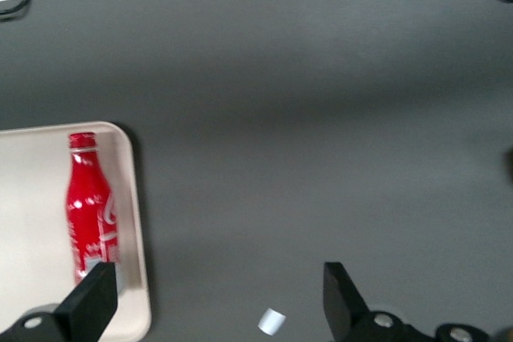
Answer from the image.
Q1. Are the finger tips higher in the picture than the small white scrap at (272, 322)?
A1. yes

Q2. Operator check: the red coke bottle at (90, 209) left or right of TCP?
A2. left

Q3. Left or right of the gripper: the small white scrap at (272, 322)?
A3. right

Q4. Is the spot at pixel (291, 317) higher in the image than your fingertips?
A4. no

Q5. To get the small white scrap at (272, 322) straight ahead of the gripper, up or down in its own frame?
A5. down

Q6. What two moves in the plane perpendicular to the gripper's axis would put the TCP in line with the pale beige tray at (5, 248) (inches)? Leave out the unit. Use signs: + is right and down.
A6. -10.8, 4.0

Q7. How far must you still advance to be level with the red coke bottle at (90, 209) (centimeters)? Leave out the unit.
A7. 23.0

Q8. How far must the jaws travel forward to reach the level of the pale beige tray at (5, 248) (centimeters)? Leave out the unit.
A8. 25.5

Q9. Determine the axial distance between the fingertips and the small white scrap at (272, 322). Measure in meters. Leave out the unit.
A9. 0.248

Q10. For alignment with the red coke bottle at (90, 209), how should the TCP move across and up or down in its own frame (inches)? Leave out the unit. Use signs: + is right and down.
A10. -6.1, 1.8

